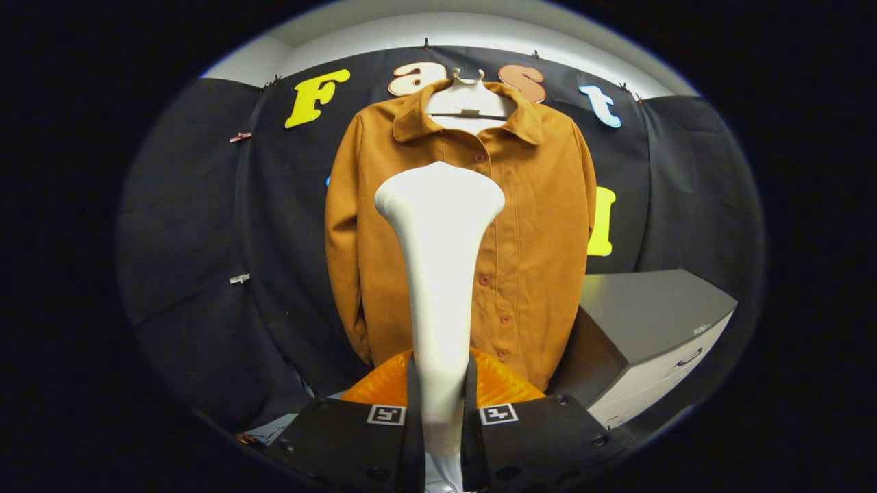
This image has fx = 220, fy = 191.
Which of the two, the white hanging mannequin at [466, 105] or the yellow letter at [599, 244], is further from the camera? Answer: yellow letter
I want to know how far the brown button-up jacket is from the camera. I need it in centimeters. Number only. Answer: 30.9
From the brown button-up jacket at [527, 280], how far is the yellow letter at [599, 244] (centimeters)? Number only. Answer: 66.9
